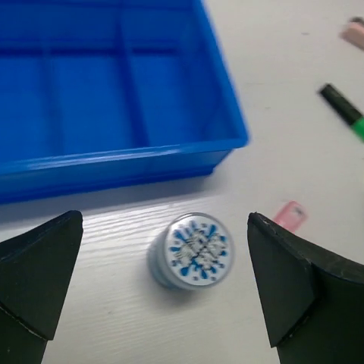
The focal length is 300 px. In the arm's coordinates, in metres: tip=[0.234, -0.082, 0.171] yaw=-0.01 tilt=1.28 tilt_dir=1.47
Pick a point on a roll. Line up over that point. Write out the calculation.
Roll: at (194, 251)
Going straight down, the gripper lands at: (125, 260)
Gap right in the picture ≈ 0.049 m
Gap up in the picture ≈ 0.000 m
Picture right, in the arm's axes = (cos(yaw), sin(yaw)) = (cos(-0.01), sin(-0.01)) = (1.000, -0.010)
Picture up, in the arm's axes = (-sin(yaw), cos(yaw)) = (0.010, 1.000)
Move = gap right × picture right + gap up × picture up = 0.049 × (1.000, -0.010) + 0.000 × (0.010, 1.000) = (0.049, 0.000) m
Goal = tip + move = (0.234, -0.082) + (0.049, 0.000) = (0.283, -0.082) m
Distance to move = √(0.049² + 0.000²) = 0.049 m
Already lined up (within 0.02 m)? 0.049 ≥ 0.02, so no
